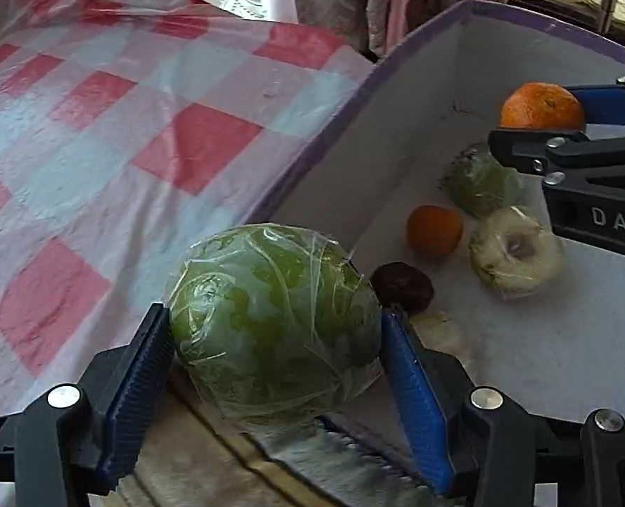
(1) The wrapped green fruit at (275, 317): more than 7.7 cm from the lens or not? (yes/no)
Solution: yes
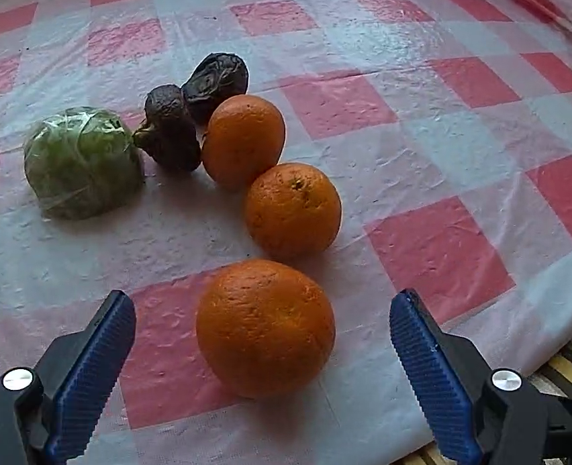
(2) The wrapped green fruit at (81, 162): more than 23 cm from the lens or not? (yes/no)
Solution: no
